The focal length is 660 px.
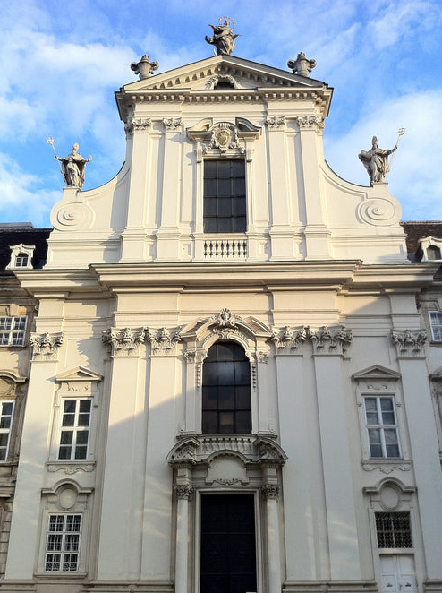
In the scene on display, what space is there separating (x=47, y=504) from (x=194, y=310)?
647 centimetres

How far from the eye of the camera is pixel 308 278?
18.6 m

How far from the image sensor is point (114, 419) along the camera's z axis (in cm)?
1734

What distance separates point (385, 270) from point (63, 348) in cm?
945

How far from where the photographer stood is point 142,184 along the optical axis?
20.6 m

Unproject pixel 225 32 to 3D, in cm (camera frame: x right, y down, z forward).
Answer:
(18, -937, 2354)

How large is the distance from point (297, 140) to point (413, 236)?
542 centimetres

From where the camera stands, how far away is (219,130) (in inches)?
835

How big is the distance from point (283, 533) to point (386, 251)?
28.7 feet

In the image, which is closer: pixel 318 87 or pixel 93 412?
pixel 93 412

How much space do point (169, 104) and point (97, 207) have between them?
14.0 ft

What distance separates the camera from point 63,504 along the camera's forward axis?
1693 centimetres

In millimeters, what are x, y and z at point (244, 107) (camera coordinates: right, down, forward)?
(780, -6192, 21742)

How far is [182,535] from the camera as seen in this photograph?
15804mm

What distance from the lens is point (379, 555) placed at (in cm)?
1614

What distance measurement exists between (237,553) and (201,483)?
189cm

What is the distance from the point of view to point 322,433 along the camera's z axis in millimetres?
17062

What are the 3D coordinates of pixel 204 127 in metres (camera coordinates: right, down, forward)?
(-0.53, -5.42, 21.26)

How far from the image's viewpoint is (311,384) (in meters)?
17.8

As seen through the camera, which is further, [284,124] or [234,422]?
[284,124]
